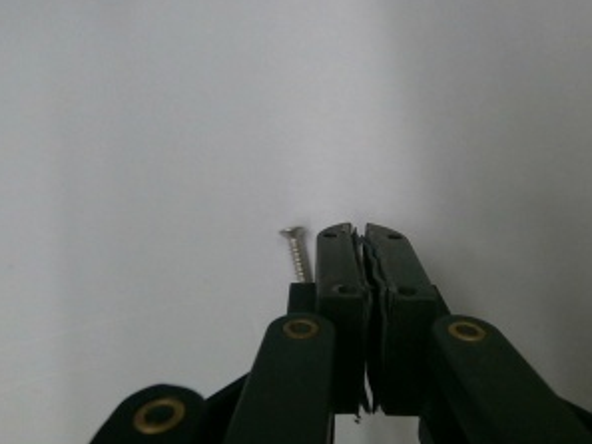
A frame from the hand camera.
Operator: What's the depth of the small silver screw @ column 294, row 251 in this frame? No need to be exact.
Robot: 121 millimetres
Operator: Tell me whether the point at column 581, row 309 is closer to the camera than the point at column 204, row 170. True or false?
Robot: true
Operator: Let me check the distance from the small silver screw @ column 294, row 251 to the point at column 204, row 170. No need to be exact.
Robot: 38 millimetres
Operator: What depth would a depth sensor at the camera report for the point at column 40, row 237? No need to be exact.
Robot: 136 millimetres
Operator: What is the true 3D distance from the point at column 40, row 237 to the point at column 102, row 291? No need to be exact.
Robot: 28 millimetres
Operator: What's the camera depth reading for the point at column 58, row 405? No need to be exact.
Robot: 123 millimetres
